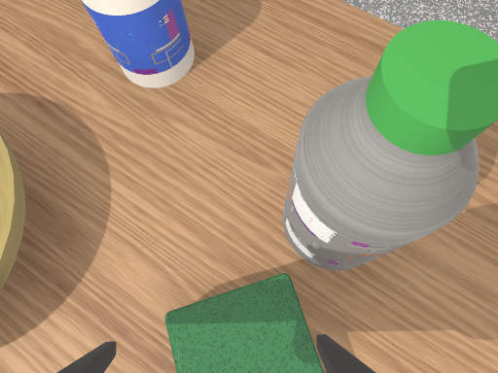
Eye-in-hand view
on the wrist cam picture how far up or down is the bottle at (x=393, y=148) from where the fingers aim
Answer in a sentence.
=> It's 7.4 cm up.
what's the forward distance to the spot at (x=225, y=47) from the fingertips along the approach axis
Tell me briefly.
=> 11.5 cm or so.
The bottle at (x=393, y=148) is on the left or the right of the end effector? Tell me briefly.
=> Right!
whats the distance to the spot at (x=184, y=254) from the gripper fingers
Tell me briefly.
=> 7.4 cm from the fingertips.
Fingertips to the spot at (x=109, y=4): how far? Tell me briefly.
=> approx 17.1 cm
